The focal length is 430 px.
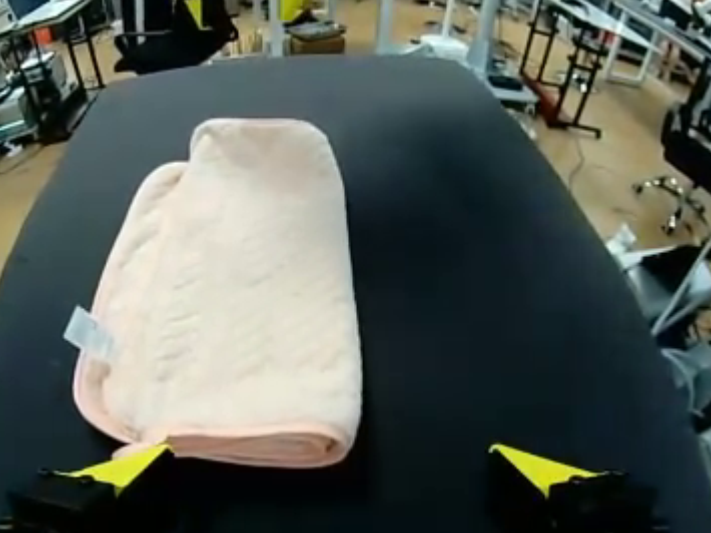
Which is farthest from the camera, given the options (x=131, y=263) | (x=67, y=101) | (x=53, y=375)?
(x=67, y=101)

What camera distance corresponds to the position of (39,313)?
317 mm

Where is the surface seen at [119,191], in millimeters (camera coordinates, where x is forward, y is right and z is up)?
(434, -272, 91)

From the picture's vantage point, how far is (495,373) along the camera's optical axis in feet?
1.044

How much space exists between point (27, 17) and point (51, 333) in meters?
2.083

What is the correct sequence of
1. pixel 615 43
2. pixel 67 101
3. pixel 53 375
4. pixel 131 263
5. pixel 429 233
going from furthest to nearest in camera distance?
pixel 615 43, pixel 67 101, pixel 429 233, pixel 131 263, pixel 53 375

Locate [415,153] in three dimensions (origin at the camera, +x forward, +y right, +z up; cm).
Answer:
(50.6, 7.5, 13.9)

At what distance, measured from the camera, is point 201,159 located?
0.393 meters

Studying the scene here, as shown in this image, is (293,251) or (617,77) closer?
(293,251)

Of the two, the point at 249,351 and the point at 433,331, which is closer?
the point at 249,351

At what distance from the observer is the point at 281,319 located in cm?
30.5

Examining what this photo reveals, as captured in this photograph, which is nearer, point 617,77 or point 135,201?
point 135,201

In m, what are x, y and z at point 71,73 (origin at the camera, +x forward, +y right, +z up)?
(2.067, -1.783, 1.284)

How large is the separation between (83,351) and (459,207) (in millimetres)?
388

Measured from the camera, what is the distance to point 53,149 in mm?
1695

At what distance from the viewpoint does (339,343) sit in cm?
29.2

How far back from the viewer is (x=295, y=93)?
59.9cm

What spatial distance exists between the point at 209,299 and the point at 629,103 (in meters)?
3.355

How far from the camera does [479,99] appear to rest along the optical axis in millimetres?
637

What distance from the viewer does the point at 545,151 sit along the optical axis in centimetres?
185.9

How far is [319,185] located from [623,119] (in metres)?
2.792

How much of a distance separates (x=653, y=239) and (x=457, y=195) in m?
1.620

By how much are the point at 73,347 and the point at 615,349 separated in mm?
487
